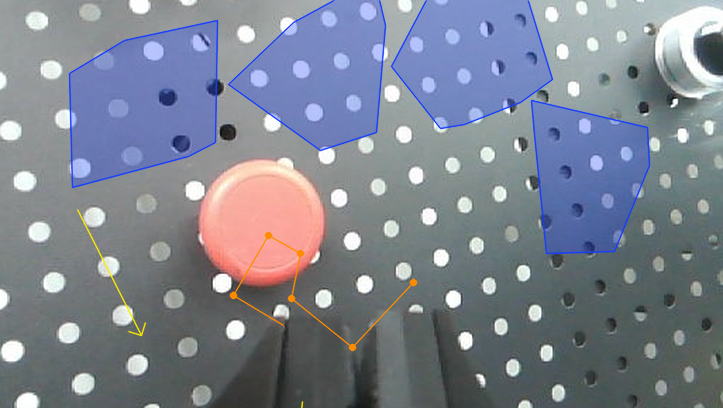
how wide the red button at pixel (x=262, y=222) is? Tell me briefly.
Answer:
Somewhere near 3.9 cm.
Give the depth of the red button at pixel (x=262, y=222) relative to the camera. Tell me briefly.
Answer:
Roughly 21.1 cm from the viewpoint.
